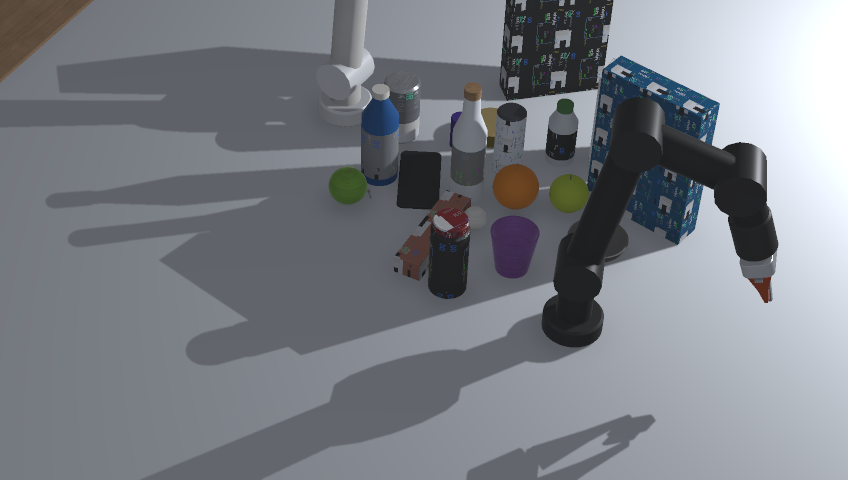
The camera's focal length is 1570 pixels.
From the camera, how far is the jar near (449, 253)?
Roughly 2.51 m
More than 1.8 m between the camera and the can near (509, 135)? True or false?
True
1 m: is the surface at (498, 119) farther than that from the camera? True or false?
True
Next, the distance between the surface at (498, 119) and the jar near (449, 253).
Roughly 0.35 m
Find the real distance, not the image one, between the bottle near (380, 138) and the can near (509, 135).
Roughly 0.23 m
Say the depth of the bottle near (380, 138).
Roughly 2.72 m
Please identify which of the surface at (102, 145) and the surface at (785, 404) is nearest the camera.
The surface at (785, 404)
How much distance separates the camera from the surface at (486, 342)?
Roughly 2.51 m
